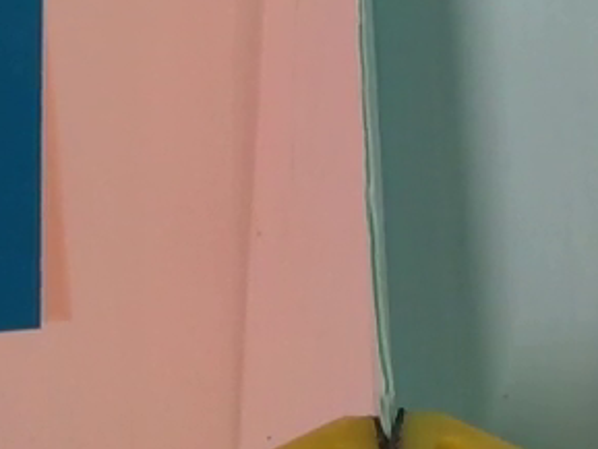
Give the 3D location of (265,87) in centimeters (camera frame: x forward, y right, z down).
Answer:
(49.3, -1.9, -8.3)

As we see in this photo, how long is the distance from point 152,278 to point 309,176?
0.493ft

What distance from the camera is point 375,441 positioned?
8.4cm

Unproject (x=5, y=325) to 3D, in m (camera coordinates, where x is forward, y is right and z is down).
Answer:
(0.510, -0.174, 0.059)

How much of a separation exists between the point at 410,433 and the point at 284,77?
390 millimetres

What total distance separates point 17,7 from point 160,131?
0.350ft

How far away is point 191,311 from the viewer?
54.4 centimetres

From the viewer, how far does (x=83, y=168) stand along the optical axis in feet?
1.635

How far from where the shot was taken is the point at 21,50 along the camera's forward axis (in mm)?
470

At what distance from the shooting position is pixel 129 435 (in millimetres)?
554

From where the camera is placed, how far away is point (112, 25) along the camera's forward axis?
481 mm

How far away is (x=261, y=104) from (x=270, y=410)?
0.186 meters

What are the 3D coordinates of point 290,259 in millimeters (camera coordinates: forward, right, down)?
(465, -4, 19)

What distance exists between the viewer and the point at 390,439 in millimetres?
84

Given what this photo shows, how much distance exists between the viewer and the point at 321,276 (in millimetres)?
421

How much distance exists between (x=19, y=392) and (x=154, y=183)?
151 mm

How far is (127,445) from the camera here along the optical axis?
555 mm
